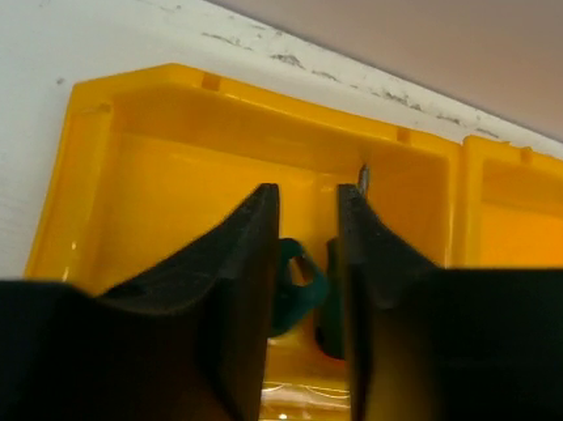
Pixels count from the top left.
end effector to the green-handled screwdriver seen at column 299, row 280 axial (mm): 15
